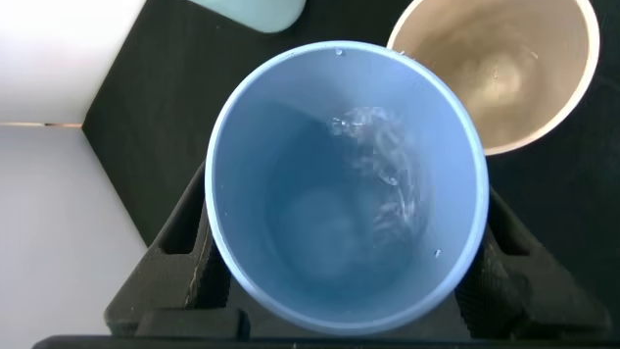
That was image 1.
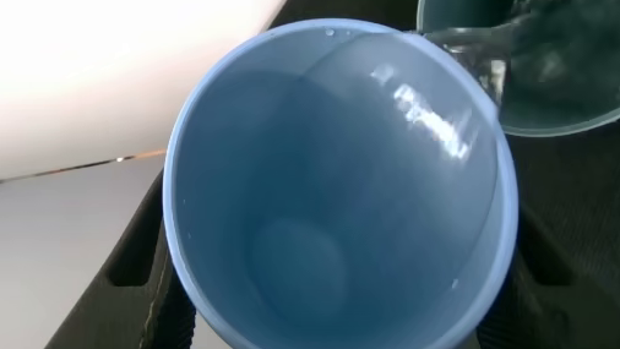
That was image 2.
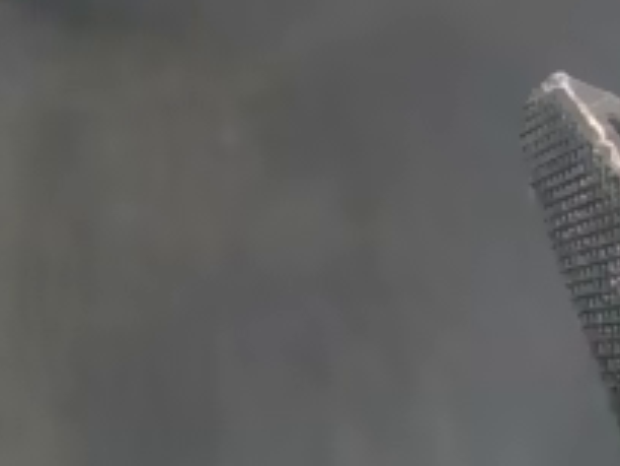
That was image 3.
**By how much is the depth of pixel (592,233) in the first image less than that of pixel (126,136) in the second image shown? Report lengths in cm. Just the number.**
17.5

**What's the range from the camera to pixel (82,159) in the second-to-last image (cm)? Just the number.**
36.6

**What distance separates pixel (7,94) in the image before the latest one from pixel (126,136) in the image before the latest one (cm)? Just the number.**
12.0

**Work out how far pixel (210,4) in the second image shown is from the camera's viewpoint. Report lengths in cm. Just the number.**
28.1

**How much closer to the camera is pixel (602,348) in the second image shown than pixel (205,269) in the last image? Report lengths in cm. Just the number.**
15.8

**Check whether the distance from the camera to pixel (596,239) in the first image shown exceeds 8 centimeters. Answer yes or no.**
yes

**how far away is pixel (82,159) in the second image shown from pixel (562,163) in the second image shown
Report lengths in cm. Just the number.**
38.0

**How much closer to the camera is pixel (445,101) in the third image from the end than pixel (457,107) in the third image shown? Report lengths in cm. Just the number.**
16.6

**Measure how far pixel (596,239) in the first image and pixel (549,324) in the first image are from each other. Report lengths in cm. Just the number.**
18.4

